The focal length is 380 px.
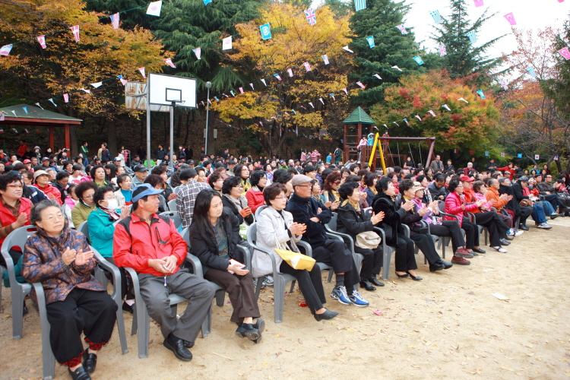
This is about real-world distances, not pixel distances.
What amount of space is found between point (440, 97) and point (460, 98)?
1166 millimetres

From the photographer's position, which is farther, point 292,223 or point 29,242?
point 292,223

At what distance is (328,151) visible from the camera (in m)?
26.8

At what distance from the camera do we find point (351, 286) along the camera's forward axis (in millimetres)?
4066

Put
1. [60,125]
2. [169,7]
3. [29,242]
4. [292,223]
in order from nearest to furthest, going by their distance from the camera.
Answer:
[29,242], [292,223], [60,125], [169,7]

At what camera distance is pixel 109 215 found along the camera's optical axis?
11.9 feet

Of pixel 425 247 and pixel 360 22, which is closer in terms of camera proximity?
pixel 425 247

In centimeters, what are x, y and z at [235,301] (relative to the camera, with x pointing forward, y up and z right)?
(325, -94, -41)

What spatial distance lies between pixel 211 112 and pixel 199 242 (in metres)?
20.6

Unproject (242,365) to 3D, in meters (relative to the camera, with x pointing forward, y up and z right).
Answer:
(2.89, -1.33, -0.32)

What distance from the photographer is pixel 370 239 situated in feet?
14.6

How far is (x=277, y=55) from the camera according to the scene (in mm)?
18875

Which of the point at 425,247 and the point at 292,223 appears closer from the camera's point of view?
the point at 292,223

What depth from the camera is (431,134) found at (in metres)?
19.3

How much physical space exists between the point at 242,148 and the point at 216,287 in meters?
23.3

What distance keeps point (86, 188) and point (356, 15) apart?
73.2ft

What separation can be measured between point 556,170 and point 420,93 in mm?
7624

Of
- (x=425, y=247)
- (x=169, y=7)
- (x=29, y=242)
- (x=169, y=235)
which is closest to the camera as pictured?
(x=29, y=242)

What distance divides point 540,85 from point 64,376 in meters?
18.5

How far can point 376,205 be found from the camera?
4.83 meters

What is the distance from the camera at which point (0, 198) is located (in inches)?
141

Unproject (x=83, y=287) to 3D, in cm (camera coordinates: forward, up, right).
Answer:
(281, -71, -147)

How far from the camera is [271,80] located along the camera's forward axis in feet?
70.7
